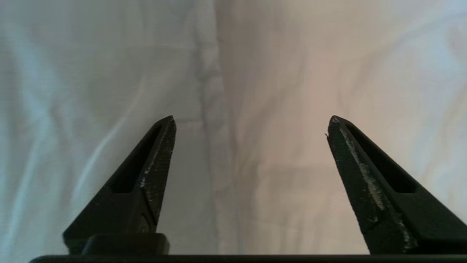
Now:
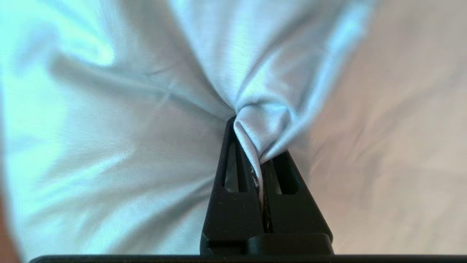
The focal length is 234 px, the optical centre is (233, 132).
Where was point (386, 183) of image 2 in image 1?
[264, 191]
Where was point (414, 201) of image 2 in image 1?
[292, 204]
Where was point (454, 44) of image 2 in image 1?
[285, 46]
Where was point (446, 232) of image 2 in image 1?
[326, 229]
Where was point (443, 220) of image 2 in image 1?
[321, 217]
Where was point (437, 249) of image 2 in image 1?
[322, 247]
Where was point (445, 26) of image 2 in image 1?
[273, 30]
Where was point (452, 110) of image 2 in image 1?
[301, 109]
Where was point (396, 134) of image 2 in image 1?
[260, 143]
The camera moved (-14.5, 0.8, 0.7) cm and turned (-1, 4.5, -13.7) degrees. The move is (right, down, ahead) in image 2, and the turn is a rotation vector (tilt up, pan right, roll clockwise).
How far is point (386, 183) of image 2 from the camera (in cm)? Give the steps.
Match in image 1: (264, 191)
Lens distortion: small
With the camera's turn undone = (264, 191) rotated by (1, -4.5, 13.7) degrees = (231, 190)
Parallax in x = 231 - 386 = -155 px
Pixels from centre = 231 - 233 = -2 px
Depth = (focal length · move right - pixels from centre · move ahead) / parallax = (234 · (-14.5) - (-2) · 0.7) / (-155) = (-3393 - (-1.4)) / (-155) = -3391.6 / (-155) = 21.9 cm
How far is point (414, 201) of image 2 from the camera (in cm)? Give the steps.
Match in image 1: (292, 204)
Lens distortion: small
With the camera's turn undone = (292, 204) rotated by (1, -4.5, 13.7) degrees = (255, 208)
Parallax in x = 255 - 414 = -159 px
Pixels from centre = 255 - 233 = 22 px
Depth = (focal length · move right - pixels from centre · move ahead) / parallax = (234 · (-14.5) - 22 · 0.7) / (-159) = (-3393 - 15.4) / (-159) = -3408.4 / (-159) = 21.4 cm
